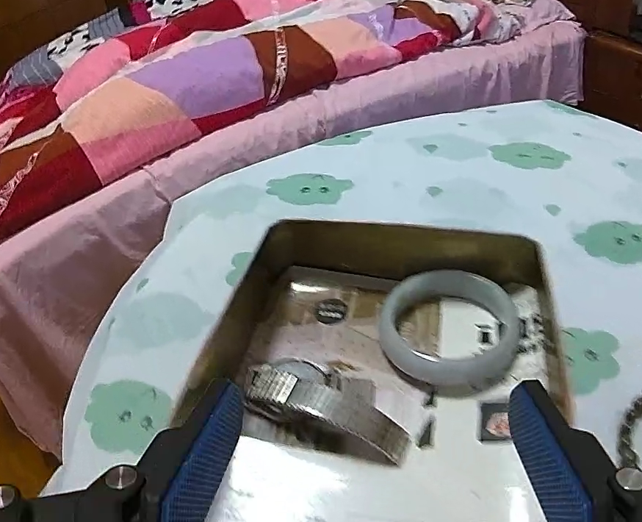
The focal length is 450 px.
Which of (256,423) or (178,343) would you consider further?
(178,343)

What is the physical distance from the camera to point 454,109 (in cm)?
106.0

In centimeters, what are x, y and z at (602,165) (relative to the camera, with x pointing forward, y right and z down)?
(33.0, 24.1, -8.5)

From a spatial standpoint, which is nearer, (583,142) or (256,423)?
(256,423)

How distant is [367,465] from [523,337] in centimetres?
10.2

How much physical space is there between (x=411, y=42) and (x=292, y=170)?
2.909 feet

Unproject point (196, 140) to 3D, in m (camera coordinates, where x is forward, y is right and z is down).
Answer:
(0.802, -0.235, -0.223)

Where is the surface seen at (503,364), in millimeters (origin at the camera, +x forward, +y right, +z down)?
(201, 87, 50)

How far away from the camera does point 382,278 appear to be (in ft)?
0.870

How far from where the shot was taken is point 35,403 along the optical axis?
71.7 centimetres

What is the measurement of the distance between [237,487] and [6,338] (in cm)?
70.9

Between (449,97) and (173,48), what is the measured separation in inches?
26.69

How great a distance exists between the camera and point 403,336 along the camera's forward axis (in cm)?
23.5

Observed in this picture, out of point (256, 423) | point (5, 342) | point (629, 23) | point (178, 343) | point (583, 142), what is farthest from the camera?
point (629, 23)

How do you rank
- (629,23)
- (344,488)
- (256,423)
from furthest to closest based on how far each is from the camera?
(629,23) → (256,423) → (344,488)

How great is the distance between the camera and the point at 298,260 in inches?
10.69

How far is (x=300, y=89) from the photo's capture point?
90.7cm

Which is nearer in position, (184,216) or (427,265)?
(427,265)

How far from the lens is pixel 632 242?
262 millimetres

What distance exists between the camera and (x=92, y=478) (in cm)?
18.2

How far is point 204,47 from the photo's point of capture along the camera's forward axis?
33.94 inches

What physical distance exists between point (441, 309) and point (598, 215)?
0.154 meters

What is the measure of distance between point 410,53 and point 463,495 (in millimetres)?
1096
